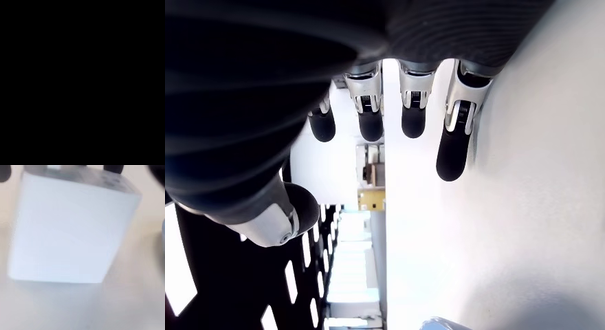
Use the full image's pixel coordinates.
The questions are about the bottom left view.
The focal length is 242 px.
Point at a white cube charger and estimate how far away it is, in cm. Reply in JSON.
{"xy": [70, 231], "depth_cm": 11.5}
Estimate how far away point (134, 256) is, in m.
0.17
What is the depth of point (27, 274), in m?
0.13
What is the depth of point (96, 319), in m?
0.12
